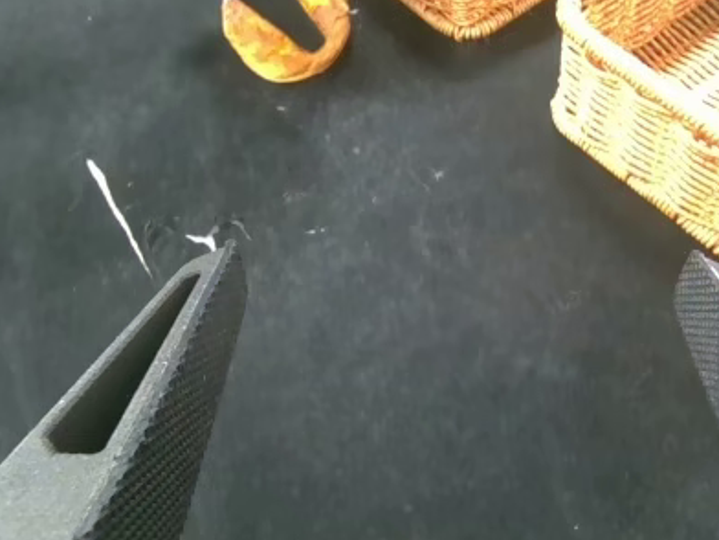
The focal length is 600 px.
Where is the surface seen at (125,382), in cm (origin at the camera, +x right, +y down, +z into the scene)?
(-3.6, 1.8, 9.6)

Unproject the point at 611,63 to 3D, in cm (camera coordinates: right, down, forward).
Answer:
(11.0, -9.0, 25.4)

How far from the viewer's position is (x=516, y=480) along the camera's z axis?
0.237 m

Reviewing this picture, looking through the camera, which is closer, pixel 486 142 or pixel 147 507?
pixel 147 507

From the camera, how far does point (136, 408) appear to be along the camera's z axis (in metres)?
0.089

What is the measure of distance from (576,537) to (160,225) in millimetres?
273

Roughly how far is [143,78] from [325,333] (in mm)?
247

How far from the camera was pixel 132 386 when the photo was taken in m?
0.098

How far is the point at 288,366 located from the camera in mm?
290

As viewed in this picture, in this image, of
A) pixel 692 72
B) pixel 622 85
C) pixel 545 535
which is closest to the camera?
pixel 545 535

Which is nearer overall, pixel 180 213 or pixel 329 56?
pixel 180 213

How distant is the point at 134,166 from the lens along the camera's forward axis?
38.6cm

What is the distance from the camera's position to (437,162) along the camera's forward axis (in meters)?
0.331

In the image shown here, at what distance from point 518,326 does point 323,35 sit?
212mm

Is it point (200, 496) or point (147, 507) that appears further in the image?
point (200, 496)

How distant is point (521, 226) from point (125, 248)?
0.728ft

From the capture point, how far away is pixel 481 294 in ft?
0.931

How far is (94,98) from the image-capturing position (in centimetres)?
42.9

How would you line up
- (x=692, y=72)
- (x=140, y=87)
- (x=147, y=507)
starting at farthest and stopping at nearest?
(x=140, y=87) → (x=692, y=72) → (x=147, y=507)

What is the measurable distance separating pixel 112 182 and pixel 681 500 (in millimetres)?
352

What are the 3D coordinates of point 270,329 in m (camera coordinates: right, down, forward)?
(-0.044, 0.030, 0.303)

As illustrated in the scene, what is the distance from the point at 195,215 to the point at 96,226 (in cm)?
6.3

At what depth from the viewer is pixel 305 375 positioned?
11.26 inches
